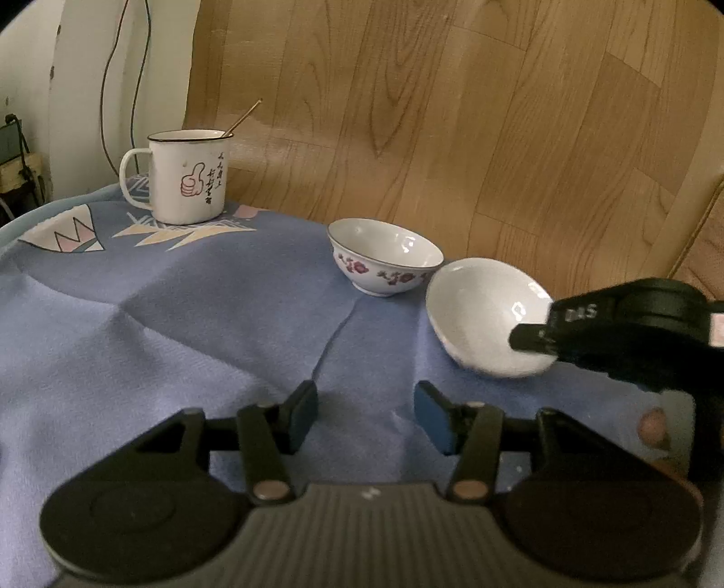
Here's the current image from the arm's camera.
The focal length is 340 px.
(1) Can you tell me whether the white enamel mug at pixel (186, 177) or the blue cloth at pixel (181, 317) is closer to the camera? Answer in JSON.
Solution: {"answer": "blue cloth"}
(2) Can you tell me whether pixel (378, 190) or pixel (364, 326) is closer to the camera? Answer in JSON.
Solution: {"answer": "pixel (364, 326)"}
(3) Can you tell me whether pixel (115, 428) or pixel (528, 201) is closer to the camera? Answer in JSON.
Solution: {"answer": "pixel (115, 428)"}
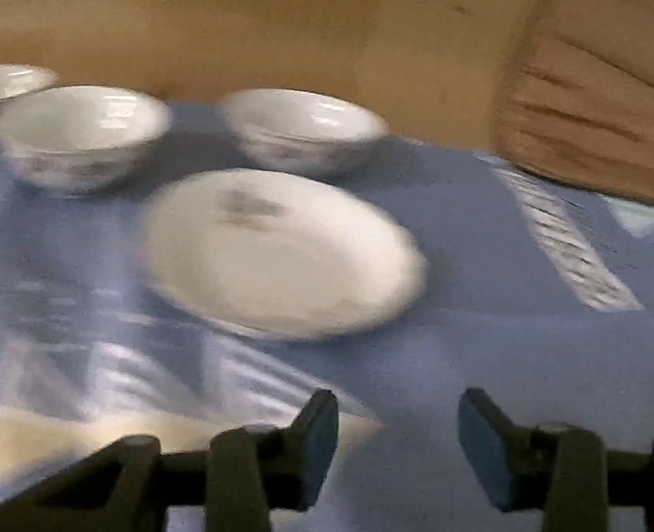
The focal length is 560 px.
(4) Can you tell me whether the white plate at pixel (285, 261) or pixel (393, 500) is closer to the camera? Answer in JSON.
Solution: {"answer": "pixel (393, 500)"}
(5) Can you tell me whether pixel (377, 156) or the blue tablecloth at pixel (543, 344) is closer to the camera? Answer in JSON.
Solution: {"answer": "blue tablecloth at pixel (543, 344)"}
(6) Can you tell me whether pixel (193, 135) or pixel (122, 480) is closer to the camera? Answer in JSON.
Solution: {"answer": "pixel (122, 480)"}
